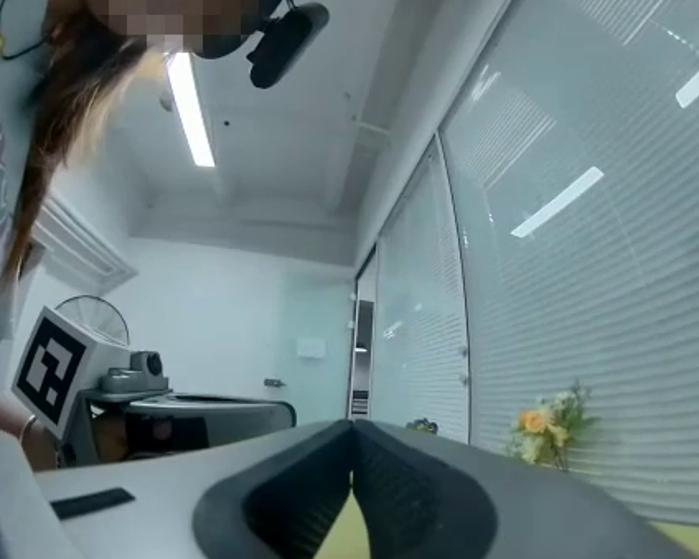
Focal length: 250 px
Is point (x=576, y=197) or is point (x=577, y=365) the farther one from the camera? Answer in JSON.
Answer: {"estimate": "point (x=576, y=197)"}
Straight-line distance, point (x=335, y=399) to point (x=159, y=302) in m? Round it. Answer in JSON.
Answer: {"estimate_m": 2.3}
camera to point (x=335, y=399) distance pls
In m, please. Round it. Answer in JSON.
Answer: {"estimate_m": 2.4}
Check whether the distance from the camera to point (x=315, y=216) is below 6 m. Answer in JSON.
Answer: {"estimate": true}
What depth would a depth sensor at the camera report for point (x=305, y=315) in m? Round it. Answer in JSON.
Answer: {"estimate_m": 2.7}
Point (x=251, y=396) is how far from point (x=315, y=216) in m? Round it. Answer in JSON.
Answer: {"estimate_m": 2.4}
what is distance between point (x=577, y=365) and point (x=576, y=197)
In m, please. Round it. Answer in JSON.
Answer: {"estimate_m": 0.4}
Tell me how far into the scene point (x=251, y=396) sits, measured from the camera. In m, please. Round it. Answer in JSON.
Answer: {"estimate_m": 2.2}
